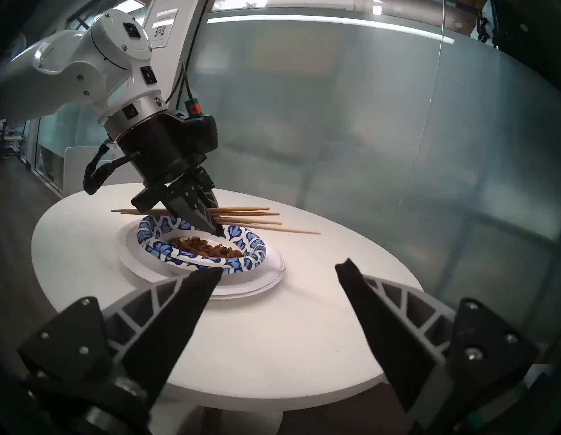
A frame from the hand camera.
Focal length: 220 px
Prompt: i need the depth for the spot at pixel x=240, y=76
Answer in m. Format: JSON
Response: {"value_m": 1.084}

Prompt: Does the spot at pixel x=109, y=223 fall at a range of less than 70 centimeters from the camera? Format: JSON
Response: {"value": true}

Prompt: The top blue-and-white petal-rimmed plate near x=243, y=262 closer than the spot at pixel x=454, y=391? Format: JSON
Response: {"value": false}

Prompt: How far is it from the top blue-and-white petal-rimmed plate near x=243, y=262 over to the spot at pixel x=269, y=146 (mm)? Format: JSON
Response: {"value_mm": 922}

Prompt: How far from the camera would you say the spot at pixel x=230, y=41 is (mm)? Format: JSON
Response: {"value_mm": 1074}

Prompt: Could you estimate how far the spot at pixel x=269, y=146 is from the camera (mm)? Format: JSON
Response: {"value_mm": 1084}

